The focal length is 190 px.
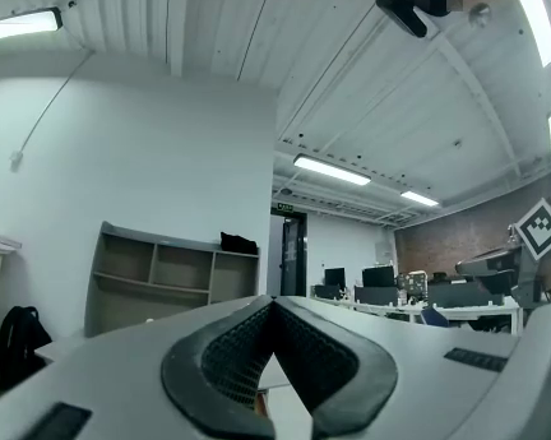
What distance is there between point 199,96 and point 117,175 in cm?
90.6

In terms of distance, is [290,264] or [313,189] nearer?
[313,189]

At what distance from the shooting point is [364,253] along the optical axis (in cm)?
476.9

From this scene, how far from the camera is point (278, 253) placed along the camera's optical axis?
486.3 cm

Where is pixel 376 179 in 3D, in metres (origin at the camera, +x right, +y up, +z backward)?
(1.751, 0.675, -3.030)

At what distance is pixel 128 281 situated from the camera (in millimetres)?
785

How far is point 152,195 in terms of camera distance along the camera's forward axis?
103.2cm

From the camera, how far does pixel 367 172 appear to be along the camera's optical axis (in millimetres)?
2973

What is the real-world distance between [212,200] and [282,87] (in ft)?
4.434

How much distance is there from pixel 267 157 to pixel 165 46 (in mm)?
1408

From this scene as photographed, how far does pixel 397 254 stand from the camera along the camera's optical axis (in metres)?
5.067

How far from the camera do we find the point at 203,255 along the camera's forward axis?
107.7 centimetres

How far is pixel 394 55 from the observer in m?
1.144

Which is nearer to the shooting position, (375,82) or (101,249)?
(101,249)

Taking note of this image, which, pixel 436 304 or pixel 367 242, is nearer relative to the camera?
pixel 436 304

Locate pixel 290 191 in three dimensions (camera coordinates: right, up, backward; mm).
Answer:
(240, 456, -3090)

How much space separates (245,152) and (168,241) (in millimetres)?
818

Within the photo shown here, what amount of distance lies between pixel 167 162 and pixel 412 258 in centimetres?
586.6

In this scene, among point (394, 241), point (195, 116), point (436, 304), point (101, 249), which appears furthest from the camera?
point (394, 241)

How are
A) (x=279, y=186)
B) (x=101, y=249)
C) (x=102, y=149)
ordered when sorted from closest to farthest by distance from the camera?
1. (x=101, y=249)
2. (x=102, y=149)
3. (x=279, y=186)

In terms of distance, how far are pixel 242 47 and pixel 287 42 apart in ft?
1.254

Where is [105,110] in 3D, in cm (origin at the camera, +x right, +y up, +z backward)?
(-126.3, 77.7, -98.0)

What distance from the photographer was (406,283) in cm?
217.7
